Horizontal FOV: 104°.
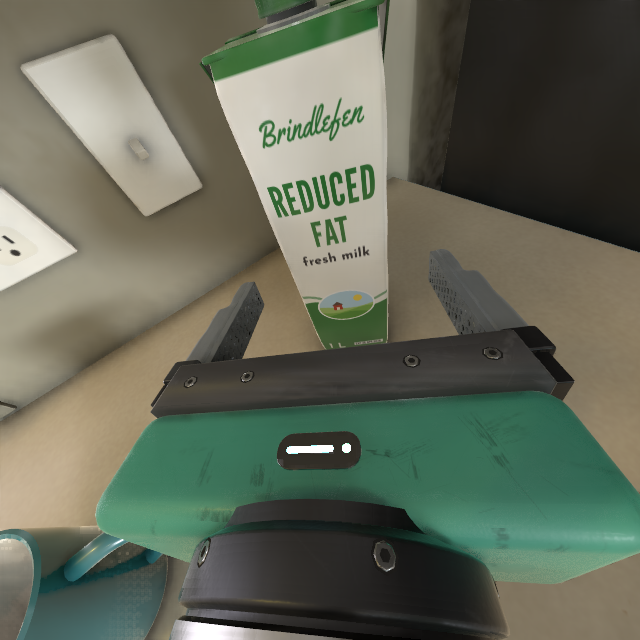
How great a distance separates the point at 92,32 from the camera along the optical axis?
190 mm

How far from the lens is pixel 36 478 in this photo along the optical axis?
0.824ft

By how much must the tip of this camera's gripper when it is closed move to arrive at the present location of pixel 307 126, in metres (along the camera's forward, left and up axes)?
(-0.057, 0.018, 0.057)

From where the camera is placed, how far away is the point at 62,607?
0.12 m

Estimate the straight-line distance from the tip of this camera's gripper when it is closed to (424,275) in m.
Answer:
0.18

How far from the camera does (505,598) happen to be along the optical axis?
142 mm

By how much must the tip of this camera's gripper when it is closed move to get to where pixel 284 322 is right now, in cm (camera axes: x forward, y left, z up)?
(13.9, 5.6, -2.9)

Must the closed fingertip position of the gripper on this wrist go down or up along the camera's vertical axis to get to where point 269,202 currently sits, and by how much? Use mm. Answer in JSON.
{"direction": "up", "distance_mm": 37}

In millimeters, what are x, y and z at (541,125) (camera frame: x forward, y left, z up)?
(273, -244, 215)

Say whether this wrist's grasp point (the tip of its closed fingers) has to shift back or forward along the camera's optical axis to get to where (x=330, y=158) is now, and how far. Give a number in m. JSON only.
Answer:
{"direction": "back", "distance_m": 0.047}

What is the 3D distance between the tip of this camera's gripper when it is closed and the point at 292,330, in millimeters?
141

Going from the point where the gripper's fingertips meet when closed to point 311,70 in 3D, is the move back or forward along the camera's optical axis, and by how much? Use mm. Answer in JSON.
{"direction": "back", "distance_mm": 70}

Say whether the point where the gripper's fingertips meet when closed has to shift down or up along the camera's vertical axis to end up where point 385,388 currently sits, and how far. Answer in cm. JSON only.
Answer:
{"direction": "down", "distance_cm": 4.4}

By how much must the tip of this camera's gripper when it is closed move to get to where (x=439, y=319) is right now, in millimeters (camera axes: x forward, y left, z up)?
(94, -111, -25)

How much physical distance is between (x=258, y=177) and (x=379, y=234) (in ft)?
0.24

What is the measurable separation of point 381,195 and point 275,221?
0.196 feet

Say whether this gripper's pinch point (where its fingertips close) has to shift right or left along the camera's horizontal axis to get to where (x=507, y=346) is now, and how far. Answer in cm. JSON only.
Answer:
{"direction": "right", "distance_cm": 3.8}

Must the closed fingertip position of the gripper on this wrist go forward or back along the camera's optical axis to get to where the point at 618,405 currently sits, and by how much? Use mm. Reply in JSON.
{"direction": "forward", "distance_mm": 20}

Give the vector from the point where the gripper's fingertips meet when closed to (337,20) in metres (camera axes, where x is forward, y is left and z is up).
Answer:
(-0.079, 0.007, 0.075)

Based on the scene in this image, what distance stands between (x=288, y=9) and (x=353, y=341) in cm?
20.9
